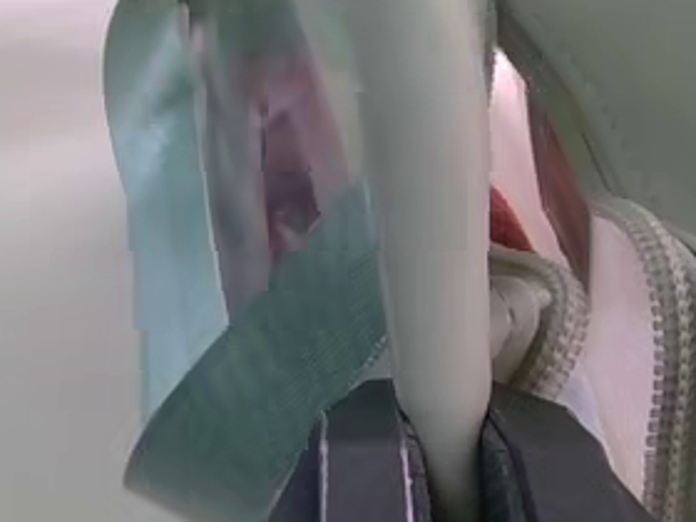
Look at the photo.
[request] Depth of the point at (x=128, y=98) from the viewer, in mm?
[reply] 221 mm
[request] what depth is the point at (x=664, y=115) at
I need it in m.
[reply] 0.128 m
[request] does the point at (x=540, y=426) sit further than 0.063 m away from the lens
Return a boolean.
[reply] true
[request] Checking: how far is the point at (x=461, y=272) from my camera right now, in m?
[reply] 0.088 m
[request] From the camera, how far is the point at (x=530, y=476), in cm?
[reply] 7.2 cm
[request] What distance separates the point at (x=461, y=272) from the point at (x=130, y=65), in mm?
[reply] 151 mm
